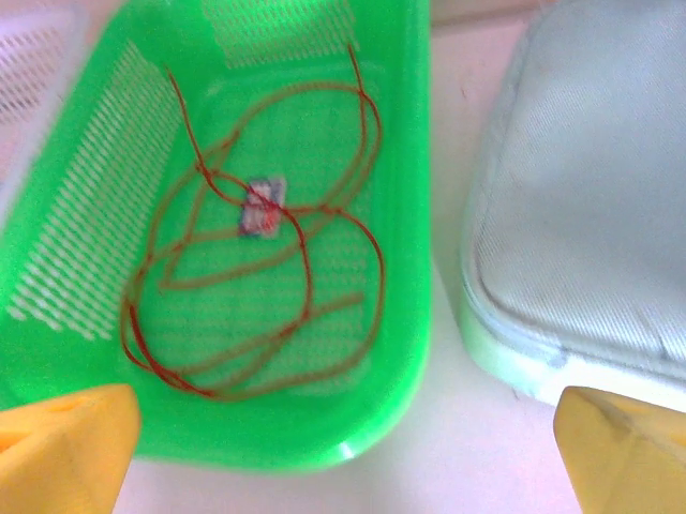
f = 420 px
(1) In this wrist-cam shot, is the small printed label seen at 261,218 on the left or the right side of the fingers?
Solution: left
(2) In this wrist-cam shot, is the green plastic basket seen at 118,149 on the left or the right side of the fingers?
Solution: left
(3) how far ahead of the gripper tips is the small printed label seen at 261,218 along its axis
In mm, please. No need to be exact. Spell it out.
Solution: two hundred forty-six millimetres
